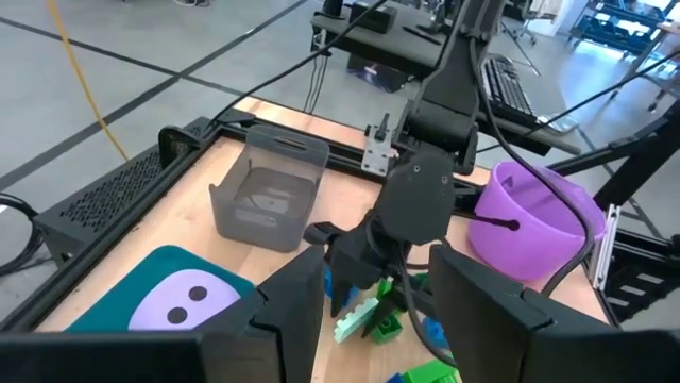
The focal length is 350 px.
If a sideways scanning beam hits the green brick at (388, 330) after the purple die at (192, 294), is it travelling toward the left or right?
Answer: right
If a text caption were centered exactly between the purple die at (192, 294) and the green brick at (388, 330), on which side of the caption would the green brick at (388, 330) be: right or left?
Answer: right
